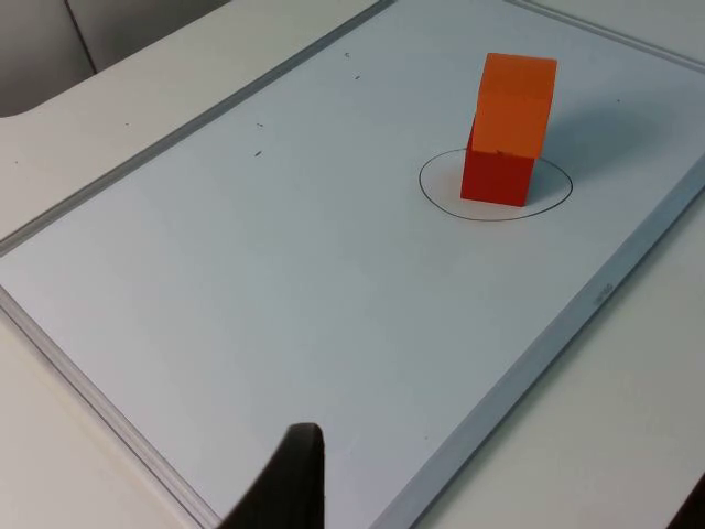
distance between the surface at x=97, y=157 and the surface at x=443, y=499 - 442 millimeters
the surface at x=307, y=151 camera distance - 597 millimeters
the surface at x=443, y=499 range from camera - 393 millimeters
estimated depth of the surface at x=161, y=481 - 413 millimeters
sensor-to-surface at x=650, y=282 distance - 481 millimeters
less depth (the surface at x=97, y=157 vs the surface at x=224, y=39) - the surface at x=97, y=157
true distance the surface at x=161, y=481 to the surface at x=190, y=431 - 34 millimeters
depth to the surface at x=190, y=431 - 432 millimeters
